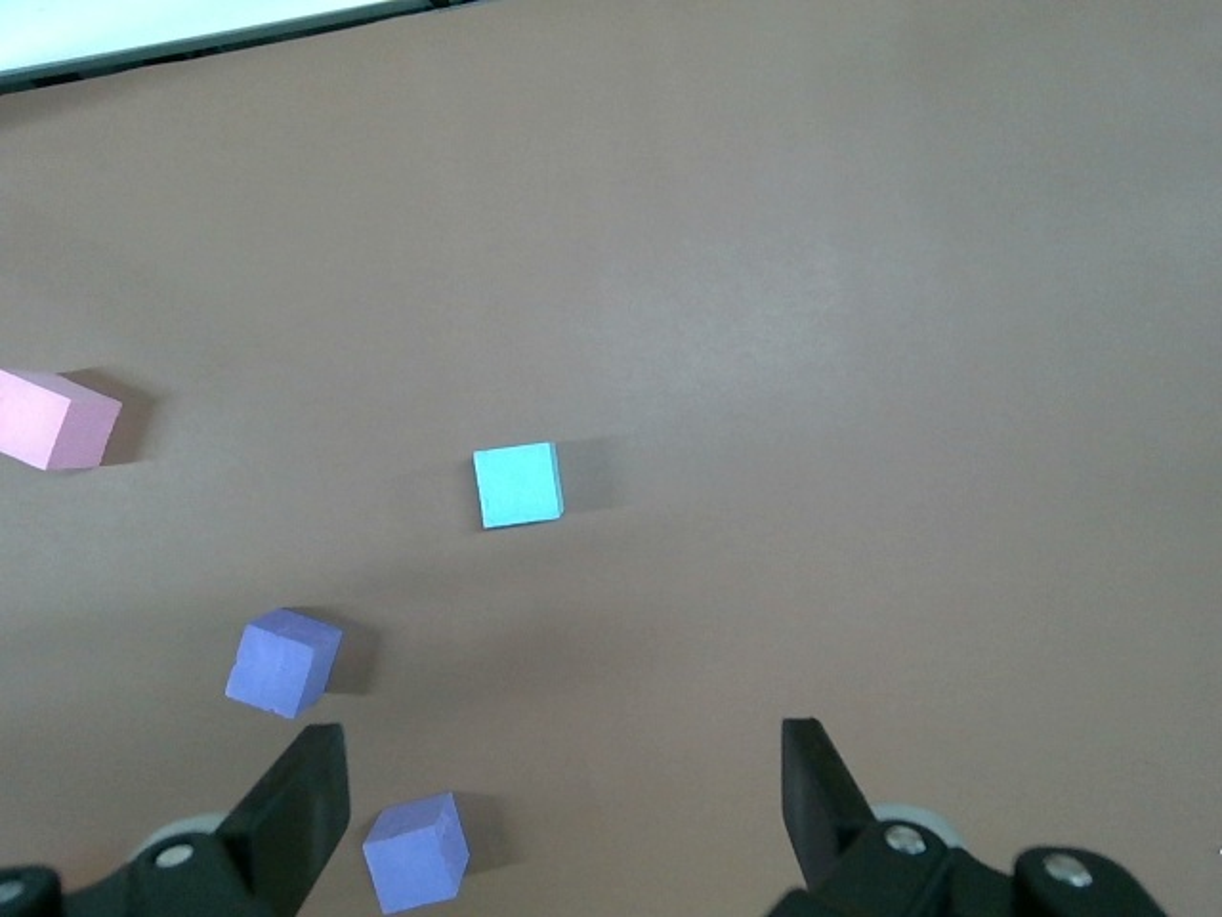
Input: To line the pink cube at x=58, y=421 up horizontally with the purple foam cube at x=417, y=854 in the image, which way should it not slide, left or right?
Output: left
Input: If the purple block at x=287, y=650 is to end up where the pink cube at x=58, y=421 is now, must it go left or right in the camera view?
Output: left
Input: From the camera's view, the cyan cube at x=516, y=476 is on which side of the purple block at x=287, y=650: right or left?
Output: right
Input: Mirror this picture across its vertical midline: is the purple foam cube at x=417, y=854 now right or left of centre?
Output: right
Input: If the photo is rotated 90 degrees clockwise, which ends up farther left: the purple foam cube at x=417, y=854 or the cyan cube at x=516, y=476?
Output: the purple foam cube
